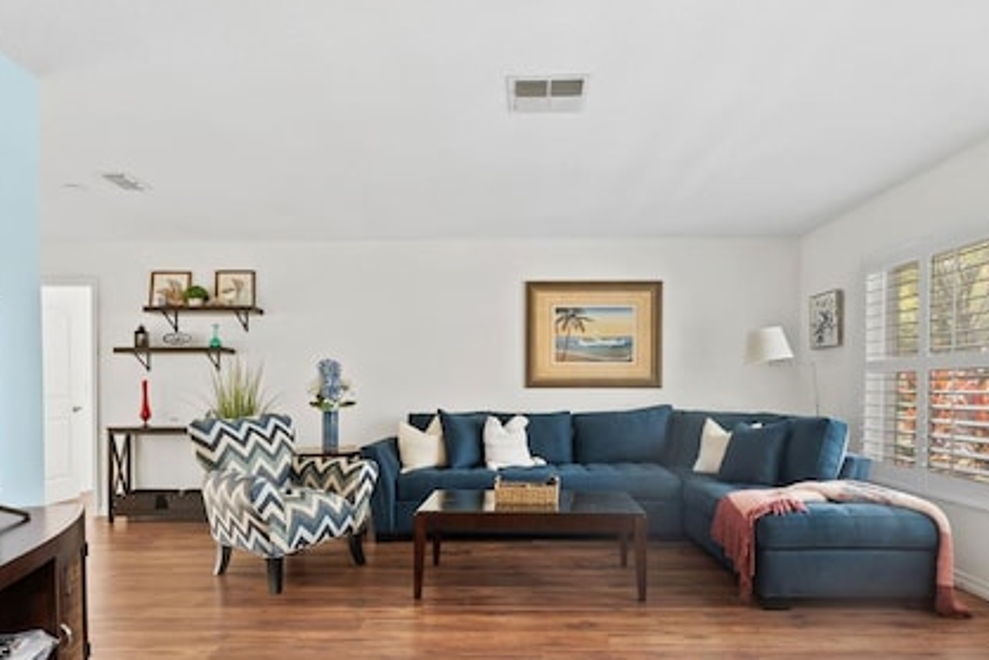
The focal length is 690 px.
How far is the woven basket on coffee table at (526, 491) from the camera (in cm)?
364.8
